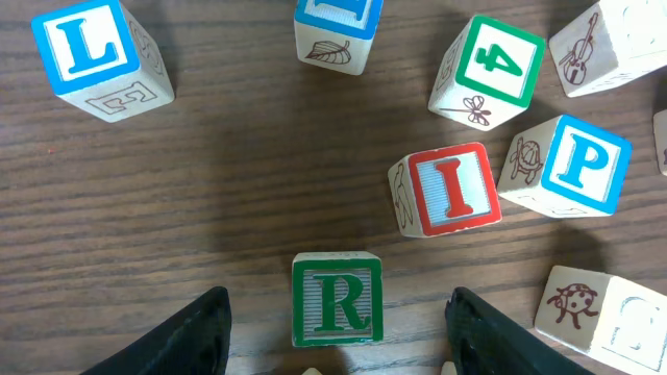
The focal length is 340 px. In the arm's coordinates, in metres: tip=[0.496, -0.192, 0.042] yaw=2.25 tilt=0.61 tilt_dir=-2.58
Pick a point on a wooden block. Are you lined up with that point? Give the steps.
Wooden block: pixel (337, 277)
Going straight down, the gripper lands at: (328, 298)
Error right in the picture ≈ 0.002 m
Error up in the picture ≈ 0.007 m
Picture right, in the arm's axes = (cos(yaw), sin(yaw)) = (cos(2.25), sin(2.25)) = (-0.628, 0.778)
Picture up, in the arm's axes = (-sin(yaw), cos(yaw)) = (-0.778, -0.628)
Move = error right × picture right + error up × picture up = 0.002 × (-0.628, 0.778) + 0.007 × (-0.778, -0.628) = (-0.007, -0.003) m
Goal = tip + move = (0.496, -0.192) + (-0.007, -0.003) = (0.489, -0.195) m
Length of the move = √((-0.007)² + (-0.003)²) = 0.008 m
Lined up (within 0.02 m)? 0.008 < 0.02, so yes
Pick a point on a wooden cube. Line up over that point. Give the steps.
Wooden cube: pixel (568, 157)
Going straight down, the gripper lands at: (328, 298)
Error right in the picture ≈ 0.086 m
Error up in the picture ≈ 0.050 m
Picture right, in the arm's axes = (cos(yaw), sin(yaw)) = (cos(2.25), sin(2.25)) = (-0.628, 0.778)
Picture up, in the arm's axes = (-sin(yaw), cos(yaw)) = (-0.778, -0.628)
Move = error right × picture right + error up × picture up = 0.086 × (-0.628, 0.778) + 0.050 × (-0.778, -0.628) = (-0.093, 0.036) m
Goal = tip + move = (0.496, -0.192) + (-0.093, 0.036) = (0.403, -0.156) m
Length of the move = √((-0.093)² + 0.036²) = 0.100 m
Lined up to begin with (within 0.02 m)? 0.100 ≥ 0.02, so no
